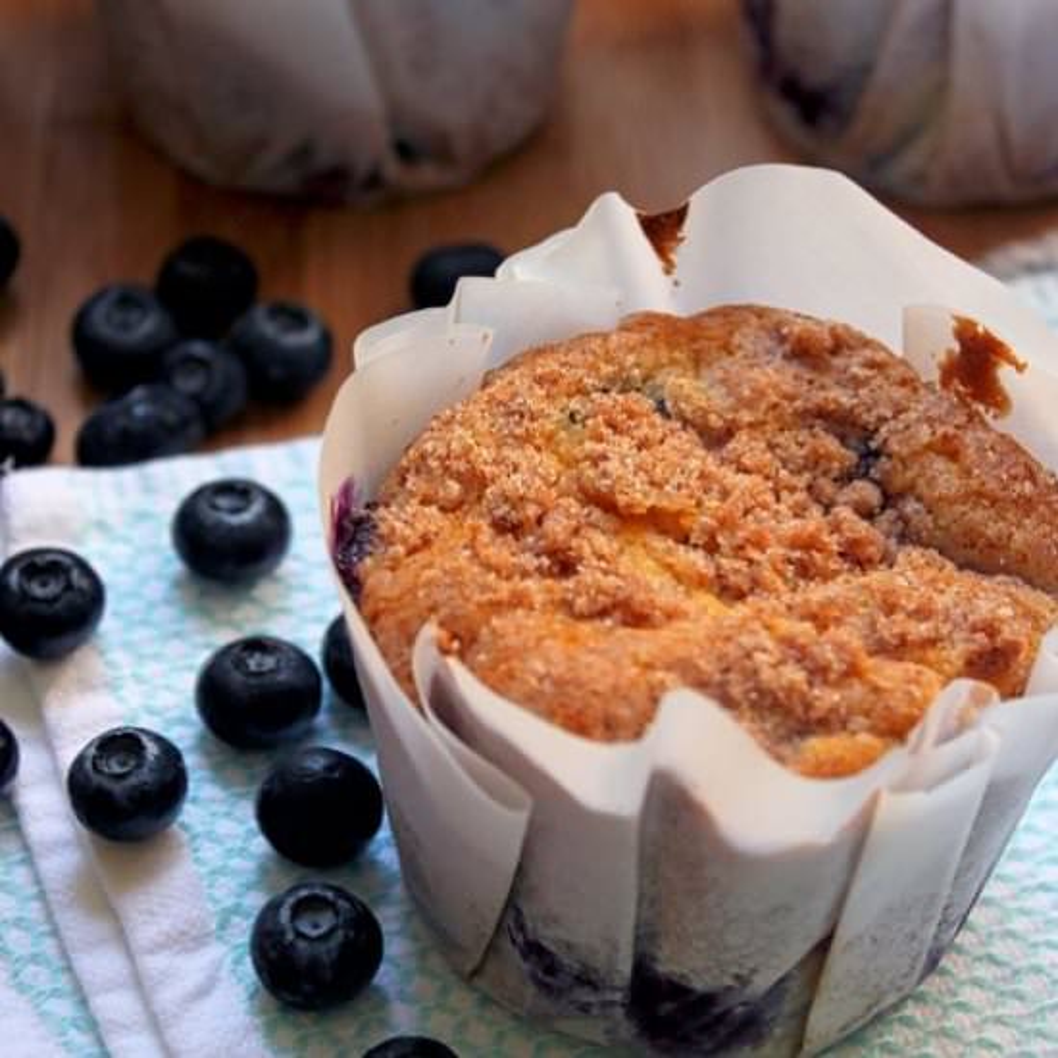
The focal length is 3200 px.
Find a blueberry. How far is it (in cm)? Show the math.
Position in the image: (316, 945)
Edges: (251, 955), (381, 937)
Apparent size = sqrt((381 - 251)**2 + (955 - 937)**2) = 131 px
Real size ~ 1.5 cm
Depth = focal length * real size / apparent size = 3200 * 1.5 / 131 = 36.6 cm
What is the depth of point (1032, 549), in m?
0.352
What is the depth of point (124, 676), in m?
0.404
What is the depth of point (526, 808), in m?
0.332
